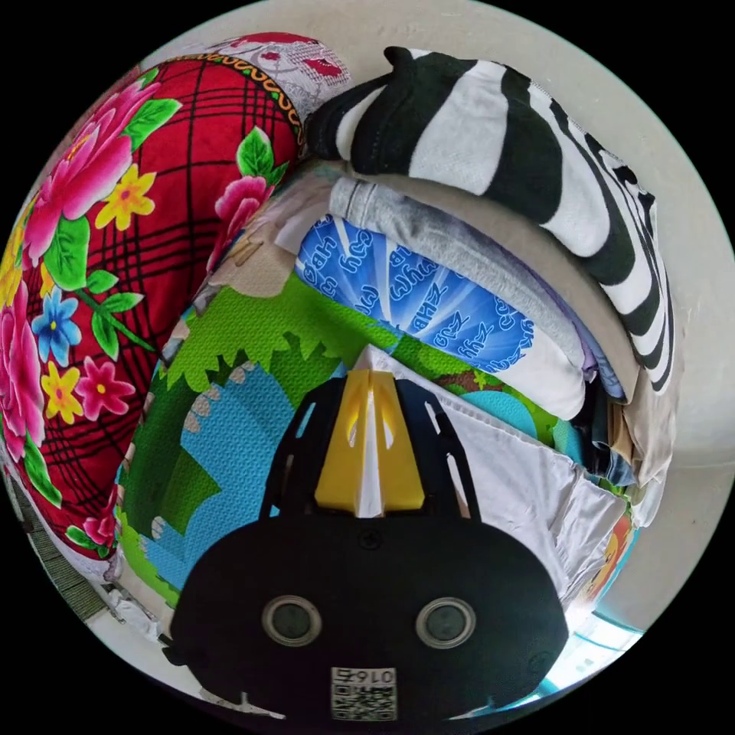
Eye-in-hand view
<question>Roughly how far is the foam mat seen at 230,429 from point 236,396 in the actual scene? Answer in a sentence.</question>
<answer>The distance separating the foam mat seen at 230,429 and point 236,396 is roughly 1.8 inches.</answer>
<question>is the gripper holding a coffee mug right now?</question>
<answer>No, there's no mug in the gripper.</answer>
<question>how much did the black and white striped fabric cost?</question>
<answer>Can't tell from a photo</answer>
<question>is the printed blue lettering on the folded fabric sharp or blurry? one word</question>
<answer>Sharp</answer>
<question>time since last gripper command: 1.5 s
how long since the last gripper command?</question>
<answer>1.5 s</answer>
